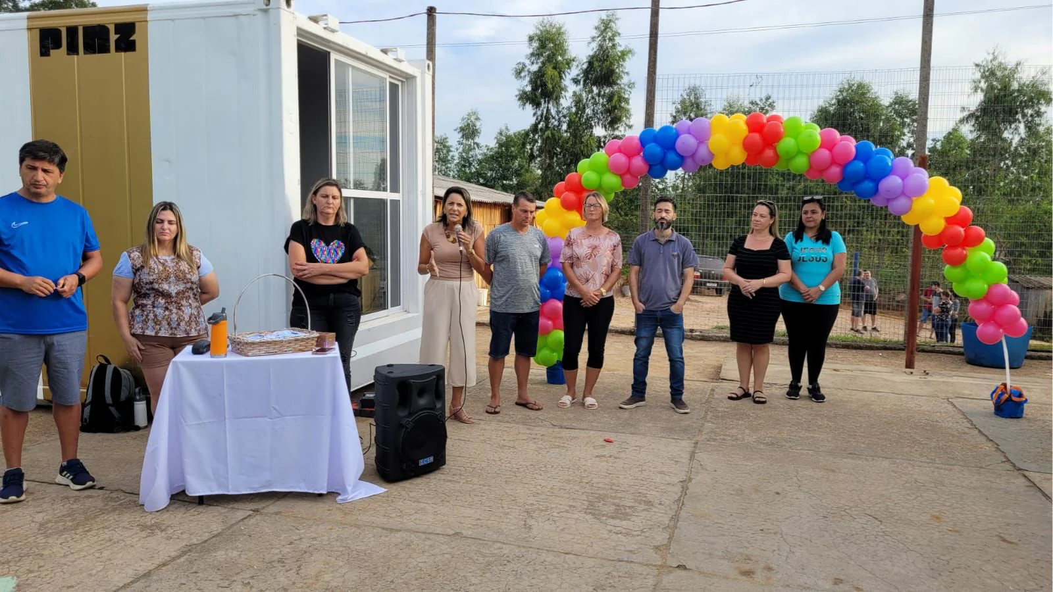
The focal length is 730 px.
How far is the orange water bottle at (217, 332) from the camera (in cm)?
361.1
